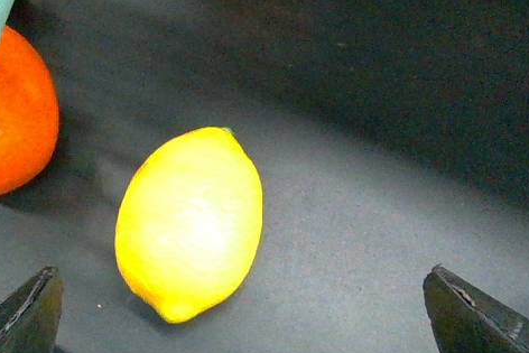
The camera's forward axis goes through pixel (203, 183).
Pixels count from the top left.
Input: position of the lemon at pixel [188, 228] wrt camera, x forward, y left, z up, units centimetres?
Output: (17.8, 0.6, -1.8)
